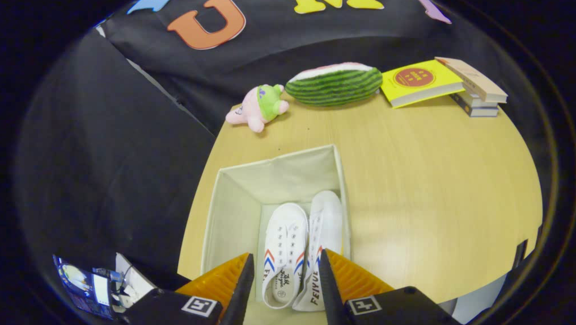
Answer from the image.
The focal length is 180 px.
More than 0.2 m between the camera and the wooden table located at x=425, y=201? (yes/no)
Yes
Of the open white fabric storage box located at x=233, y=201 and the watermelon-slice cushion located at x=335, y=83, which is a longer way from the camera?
The watermelon-slice cushion
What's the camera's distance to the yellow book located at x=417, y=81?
0.390 m
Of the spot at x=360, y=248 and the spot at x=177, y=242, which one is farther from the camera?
The spot at x=177, y=242
